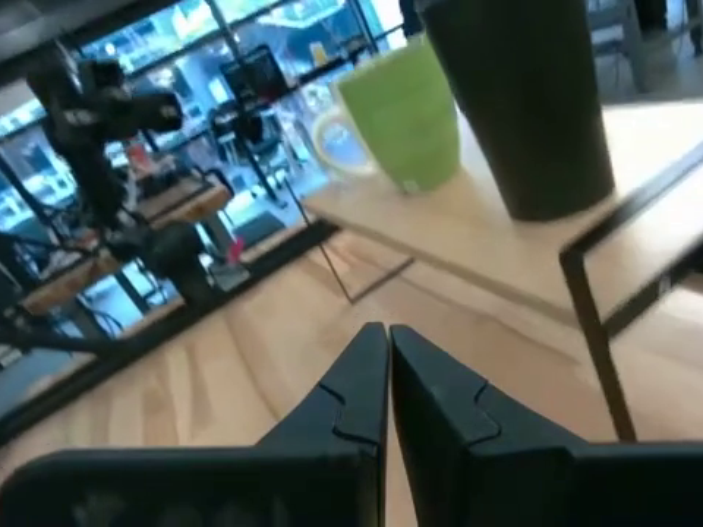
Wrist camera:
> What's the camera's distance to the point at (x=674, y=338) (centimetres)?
Maybe 33.9 cm.
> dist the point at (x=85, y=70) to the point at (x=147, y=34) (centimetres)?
I'd say 324.4 cm.
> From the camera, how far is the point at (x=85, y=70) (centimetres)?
Somewhere near 62.0 cm.
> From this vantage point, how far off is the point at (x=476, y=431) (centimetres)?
Approximately 6.2 cm.
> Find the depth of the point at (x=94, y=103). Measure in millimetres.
It's 611 mm away.
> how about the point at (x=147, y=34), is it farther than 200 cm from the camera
yes
